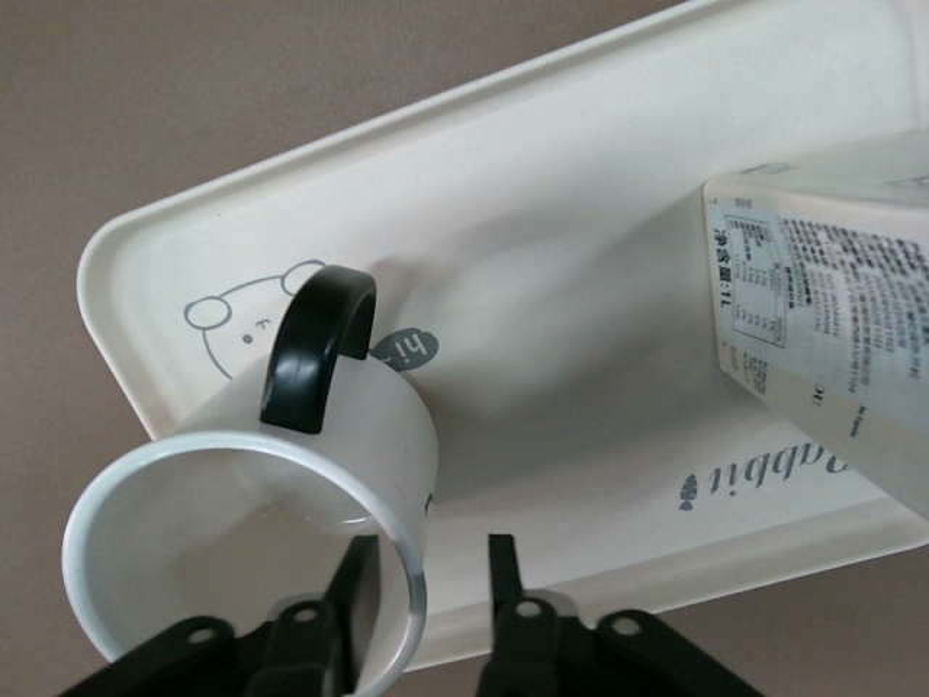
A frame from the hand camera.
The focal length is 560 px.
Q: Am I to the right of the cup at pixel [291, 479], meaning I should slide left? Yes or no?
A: Yes.
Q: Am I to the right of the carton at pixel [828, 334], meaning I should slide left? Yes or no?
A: No.
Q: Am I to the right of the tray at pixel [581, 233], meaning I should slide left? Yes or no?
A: No.
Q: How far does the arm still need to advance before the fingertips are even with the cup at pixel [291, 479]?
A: About 65 millimeters.
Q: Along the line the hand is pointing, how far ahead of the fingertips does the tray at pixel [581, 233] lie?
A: About 45 millimeters.
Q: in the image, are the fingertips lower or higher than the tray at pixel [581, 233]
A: Lower.
